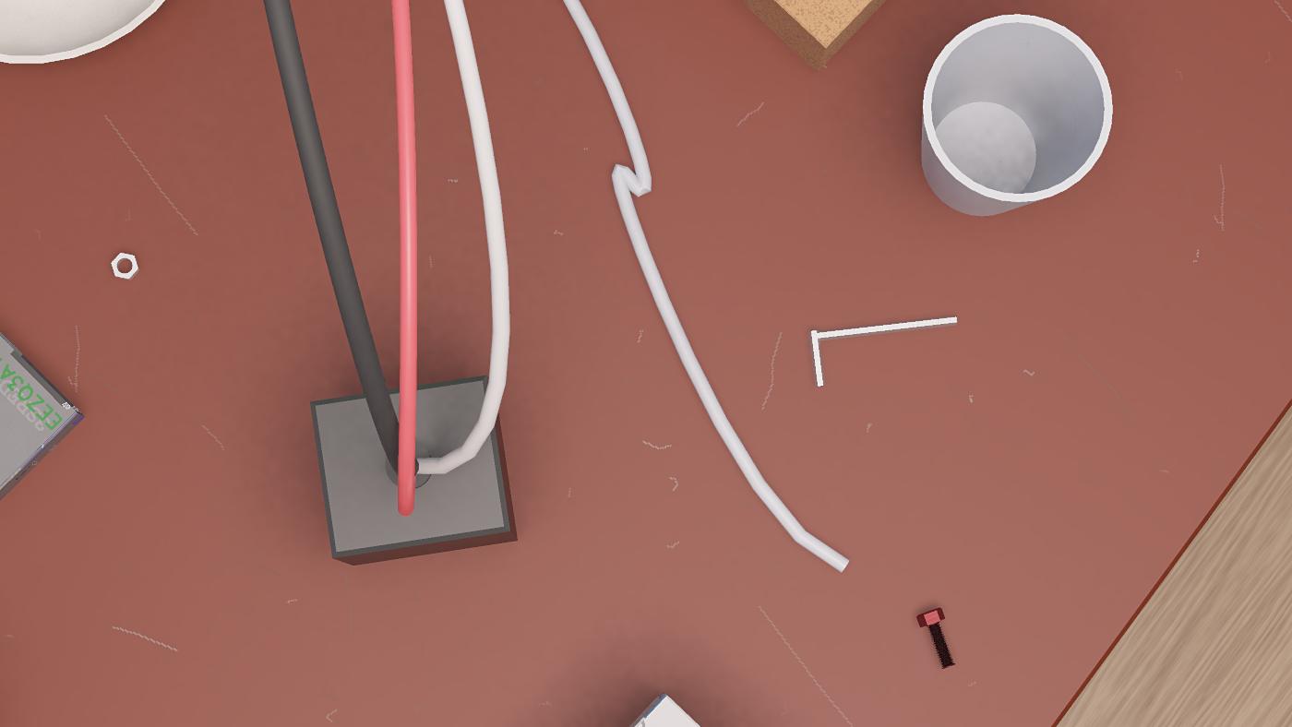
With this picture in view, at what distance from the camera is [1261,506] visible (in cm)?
220.0

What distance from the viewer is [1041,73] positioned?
123.6cm

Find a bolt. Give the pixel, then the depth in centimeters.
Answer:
[937,635], 127.3 centimeters

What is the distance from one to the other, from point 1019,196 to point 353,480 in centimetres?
26.7

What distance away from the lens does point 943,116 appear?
129.1 cm

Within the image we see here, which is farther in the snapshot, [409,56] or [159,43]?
[159,43]

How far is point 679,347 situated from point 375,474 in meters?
0.16

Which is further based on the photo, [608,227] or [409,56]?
[608,227]

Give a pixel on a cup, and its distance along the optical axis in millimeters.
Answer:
[1012, 114], 1295 millimeters

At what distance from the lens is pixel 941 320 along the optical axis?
4.225ft

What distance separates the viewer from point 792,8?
4.095 feet

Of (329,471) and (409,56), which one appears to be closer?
(409,56)

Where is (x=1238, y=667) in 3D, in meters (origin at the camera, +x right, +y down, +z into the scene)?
(0.405, 0.208, 2.190)

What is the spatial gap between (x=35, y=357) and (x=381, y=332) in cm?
13.9

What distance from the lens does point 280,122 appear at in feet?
4.25

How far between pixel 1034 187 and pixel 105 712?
16.67 inches

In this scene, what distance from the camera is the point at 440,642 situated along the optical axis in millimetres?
1277

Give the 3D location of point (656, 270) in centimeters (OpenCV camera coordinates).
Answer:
(0.4, -3.7, 128.7)

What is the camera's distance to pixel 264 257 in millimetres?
1290
